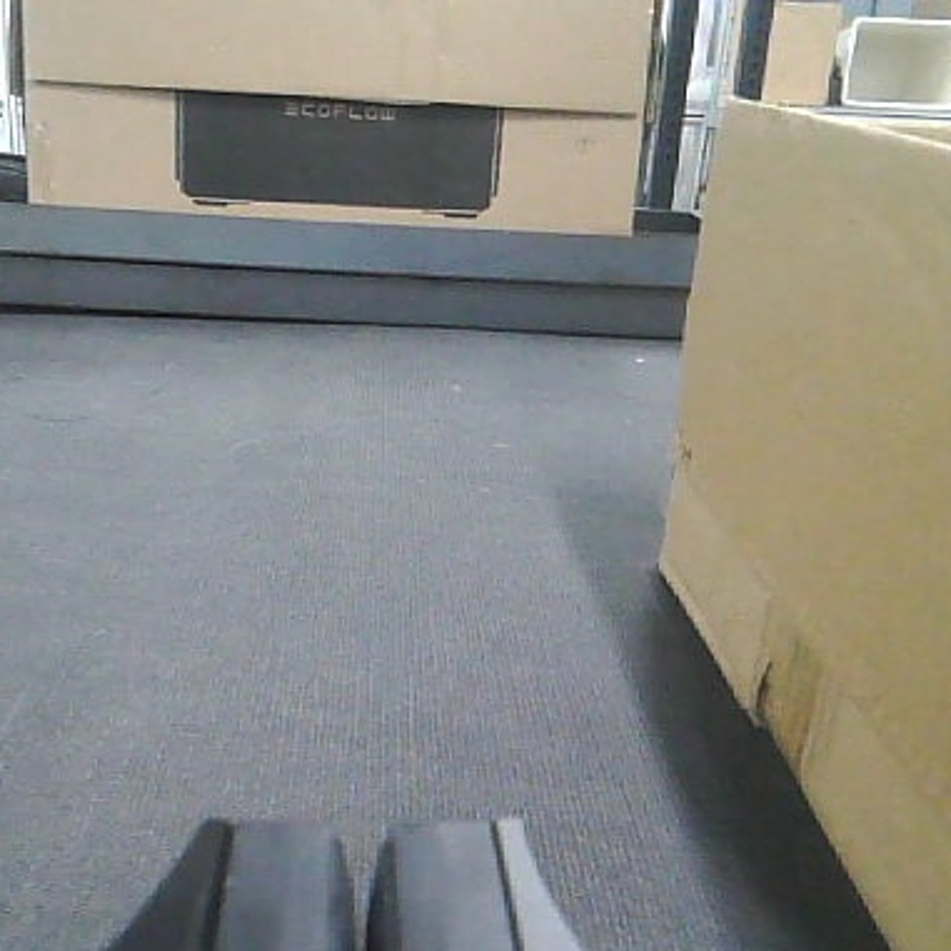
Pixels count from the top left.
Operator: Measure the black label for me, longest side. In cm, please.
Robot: It comes to about 23.6cm.
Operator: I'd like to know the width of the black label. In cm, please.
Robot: Something like 7.2cm.
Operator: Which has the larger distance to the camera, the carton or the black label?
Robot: That's the black label.
